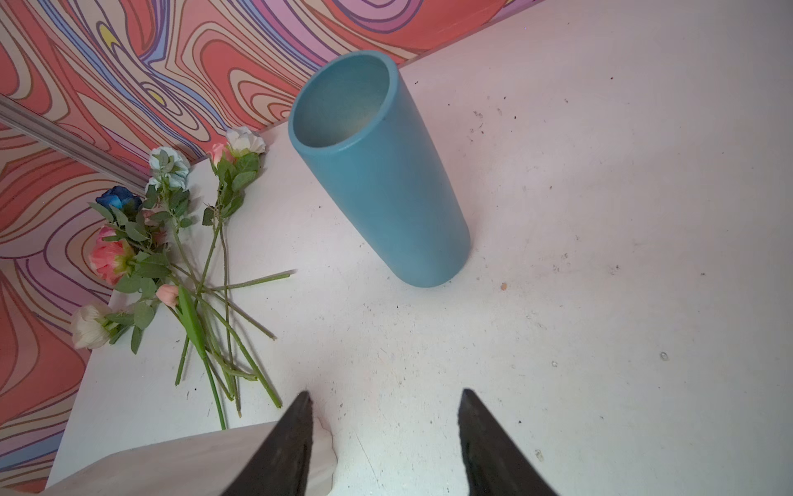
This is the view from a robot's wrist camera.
Prompt: With 4.5 centimetres more along my pointing direction, would I still be short of the teal cylinder pot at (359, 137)? Write 1 for yes and 0 for no.
Response: 1

Prompt: In the image seen by the wrist camera, must the arm shift upward or downward to aim at the teal cylinder pot?
Response: up

Prompt: sideways offset the teal cylinder pot vs gripper
Report lengths in cm. Use signs: + is right.
Response: -1.4

